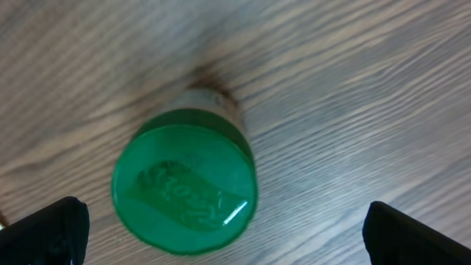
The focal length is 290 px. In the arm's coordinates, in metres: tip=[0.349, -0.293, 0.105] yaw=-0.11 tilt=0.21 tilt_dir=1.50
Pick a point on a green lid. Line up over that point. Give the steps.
Green lid: pixel (184, 180)
Spot straight below the gripper: (221, 178)
Error right in the image ≈ -0.016 m
Error up in the image ≈ -0.002 m
Image right, in the arm's axes = (cos(yaw), sin(yaw)) = (cos(-0.11), sin(-0.11)) = (0.994, -0.110)
Image up, in the arm's axes = (-sin(yaw), cos(yaw)) = (0.110, 0.994)
Move = error right · image right + error up · image up = -0.016 · (0.994, -0.110) + (-0.002) · (0.110, 0.994) = (-0.016, 0.000) m
New position = tip + move = (0.349, -0.293) + (-0.016, 0.000) = (0.333, -0.293) m
Distance to move = √((-0.016)² + 0.000²) = 0.016 m
Lined up to begin with (within 0.02 m)? 0.016 < 0.02, so yes
